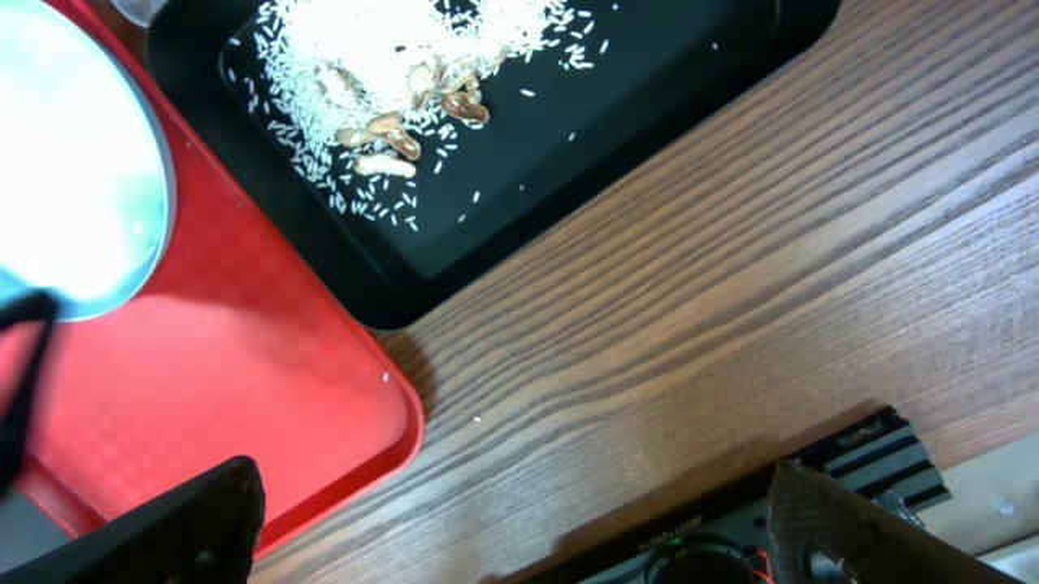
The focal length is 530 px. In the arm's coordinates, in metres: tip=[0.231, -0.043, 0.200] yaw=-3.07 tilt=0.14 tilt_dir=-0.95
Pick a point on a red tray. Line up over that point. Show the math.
Red tray: pixel (232, 367)
Going straight down, the gripper lands at: (544, 237)
Error right in the picture ≈ -0.201 m
Error up in the picture ≈ -0.092 m
Picture right, in the arm's axes = (cos(yaw), sin(yaw)) = (cos(-3.07), sin(-3.07)) = (-0.997, -0.072)
Picture up, in the arm's axes = (-sin(yaw), cos(yaw)) = (0.072, -0.997)
Move = error right * picture right + error up * picture up = -0.201 * (-0.997, -0.072) + (-0.092) * (0.072, -0.997) = (0.194, 0.106) m
New position = tip + move = (0.231, -0.043) + (0.194, 0.106) = (0.425, 0.063) m
Length of the move = sqrt(0.194^2 + 0.106^2) = 0.221 m
Lined up already (within 0.02 m)? 0.221 >= 0.02, so no
